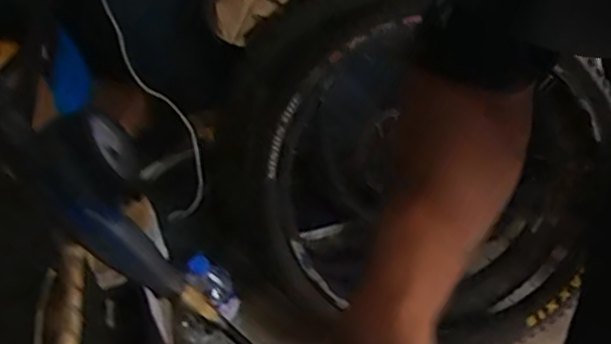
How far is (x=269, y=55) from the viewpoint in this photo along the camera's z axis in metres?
1.17

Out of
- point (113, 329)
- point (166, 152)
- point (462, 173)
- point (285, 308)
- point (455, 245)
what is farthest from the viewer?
point (285, 308)

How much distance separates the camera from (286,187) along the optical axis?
46.90 inches

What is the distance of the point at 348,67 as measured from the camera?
1.14m

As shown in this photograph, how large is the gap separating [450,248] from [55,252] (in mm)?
338

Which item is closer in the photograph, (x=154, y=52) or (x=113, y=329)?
(x=113, y=329)

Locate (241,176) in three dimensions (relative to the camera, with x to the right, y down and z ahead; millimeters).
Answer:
(-109, 7, 1187)

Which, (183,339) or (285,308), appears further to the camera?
(285,308)

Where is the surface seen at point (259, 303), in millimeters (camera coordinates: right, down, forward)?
(-91, 269, 1407)

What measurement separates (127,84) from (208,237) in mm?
290

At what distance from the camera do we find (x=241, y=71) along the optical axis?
117.8 centimetres

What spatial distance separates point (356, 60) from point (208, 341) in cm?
60.4

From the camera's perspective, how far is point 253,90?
117.5cm

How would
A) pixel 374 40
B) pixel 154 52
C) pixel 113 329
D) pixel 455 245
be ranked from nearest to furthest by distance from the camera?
pixel 455 245 < pixel 113 329 < pixel 154 52 < pixel 374 40

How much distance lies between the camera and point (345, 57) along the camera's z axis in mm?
1139

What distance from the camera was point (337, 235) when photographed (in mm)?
1575

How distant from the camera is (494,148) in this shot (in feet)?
1.36

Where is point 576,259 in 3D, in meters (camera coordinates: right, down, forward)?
(0.503, 0.165, 1.203)

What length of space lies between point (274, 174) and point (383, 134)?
231 mm

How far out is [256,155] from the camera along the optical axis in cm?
118.7

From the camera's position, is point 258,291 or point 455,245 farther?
point 258,291

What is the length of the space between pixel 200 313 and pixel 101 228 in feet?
0.47

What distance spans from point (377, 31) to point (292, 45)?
0.500 ft
